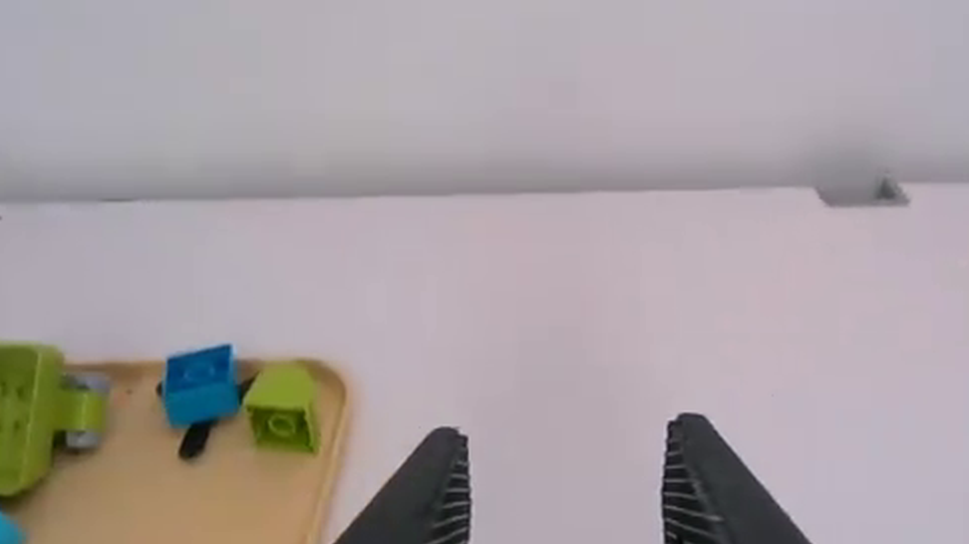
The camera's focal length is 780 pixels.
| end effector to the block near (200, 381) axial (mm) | 226 |
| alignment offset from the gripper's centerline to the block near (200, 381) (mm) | left by 179, down by 182 |
